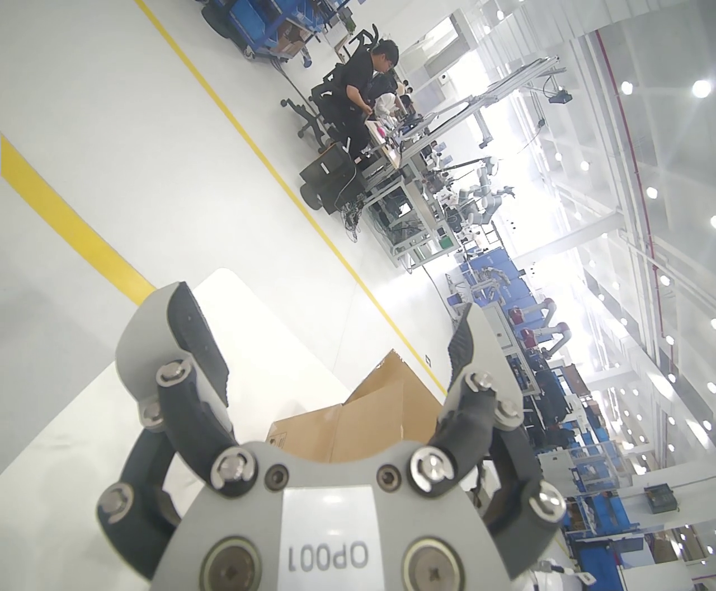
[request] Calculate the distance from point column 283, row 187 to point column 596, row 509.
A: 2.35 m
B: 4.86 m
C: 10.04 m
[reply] C
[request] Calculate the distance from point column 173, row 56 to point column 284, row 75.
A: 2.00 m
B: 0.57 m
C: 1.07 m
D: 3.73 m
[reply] A
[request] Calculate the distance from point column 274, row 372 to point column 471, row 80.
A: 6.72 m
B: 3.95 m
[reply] A
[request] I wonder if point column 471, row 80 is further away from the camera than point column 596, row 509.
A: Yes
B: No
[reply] B
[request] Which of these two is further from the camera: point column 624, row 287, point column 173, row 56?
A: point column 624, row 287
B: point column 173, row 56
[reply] A
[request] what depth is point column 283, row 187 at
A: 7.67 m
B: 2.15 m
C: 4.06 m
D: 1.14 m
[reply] B
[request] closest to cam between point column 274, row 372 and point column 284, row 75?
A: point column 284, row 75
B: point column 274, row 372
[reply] B
